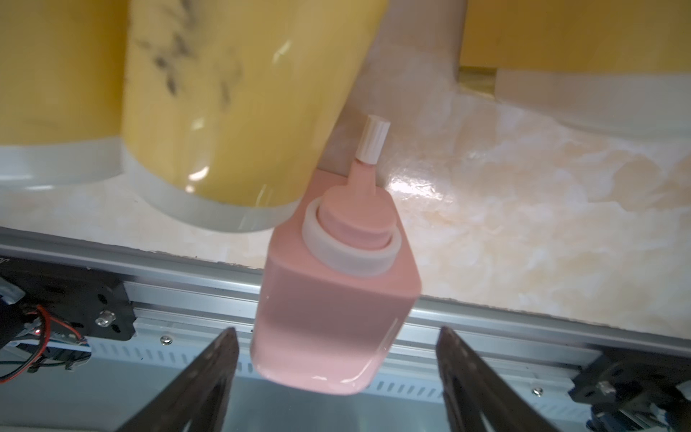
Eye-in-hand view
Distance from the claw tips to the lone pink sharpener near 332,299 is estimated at 2.9 cm.
